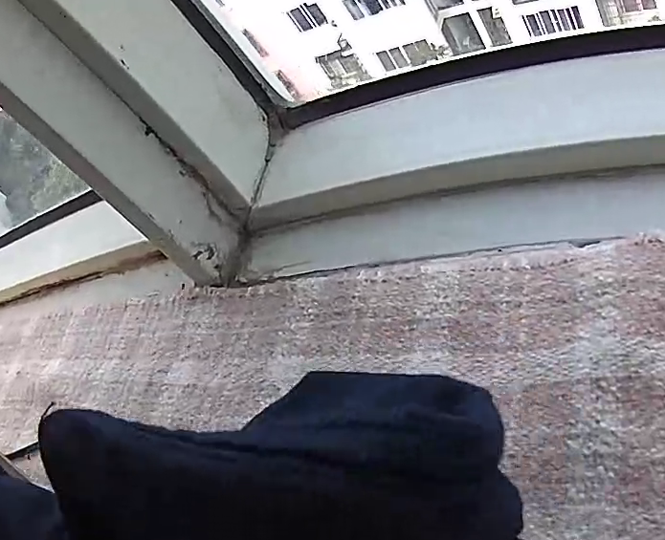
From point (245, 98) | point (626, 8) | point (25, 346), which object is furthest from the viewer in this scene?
point (25, 346)

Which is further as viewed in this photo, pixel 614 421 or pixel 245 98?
pixel 245 98

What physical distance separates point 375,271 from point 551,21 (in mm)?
108

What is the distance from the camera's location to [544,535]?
0.365 ft

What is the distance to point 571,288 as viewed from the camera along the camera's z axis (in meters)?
0.150

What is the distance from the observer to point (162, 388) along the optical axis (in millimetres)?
207

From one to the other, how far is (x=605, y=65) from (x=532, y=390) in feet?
0.379

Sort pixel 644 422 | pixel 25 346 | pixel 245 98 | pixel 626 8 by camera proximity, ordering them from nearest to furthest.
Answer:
pixel 644 422 < pixel 626 8 < pixel 245 98 < pixel 25 346

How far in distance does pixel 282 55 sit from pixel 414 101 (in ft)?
0.174

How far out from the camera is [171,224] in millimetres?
217

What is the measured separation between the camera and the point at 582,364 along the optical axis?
134 millimetres

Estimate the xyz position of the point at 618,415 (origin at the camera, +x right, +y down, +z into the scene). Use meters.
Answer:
(0.066, 0.029, 0.121)

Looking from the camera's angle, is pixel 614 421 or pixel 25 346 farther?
pixel 25 346

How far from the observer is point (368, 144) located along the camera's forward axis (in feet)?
0.689

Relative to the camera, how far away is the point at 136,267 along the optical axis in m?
0.277

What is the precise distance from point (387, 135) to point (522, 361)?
99mm

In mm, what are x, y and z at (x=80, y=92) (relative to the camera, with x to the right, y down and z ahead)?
(-85, -67, 189)

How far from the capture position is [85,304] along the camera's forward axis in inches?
11.21

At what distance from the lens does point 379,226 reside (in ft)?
0.662

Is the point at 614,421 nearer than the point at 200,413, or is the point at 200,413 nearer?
the point at 614,421

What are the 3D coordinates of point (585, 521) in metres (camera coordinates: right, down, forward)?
(0.055, 0.050, 0.109)

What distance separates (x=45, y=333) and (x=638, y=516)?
29.0 centimetres
